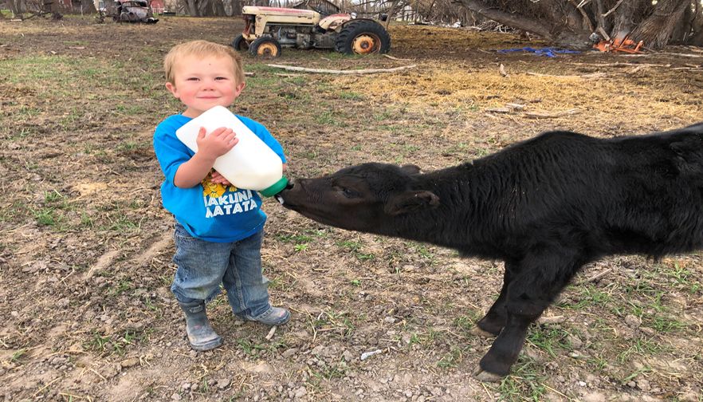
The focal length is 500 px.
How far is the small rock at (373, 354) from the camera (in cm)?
290.4
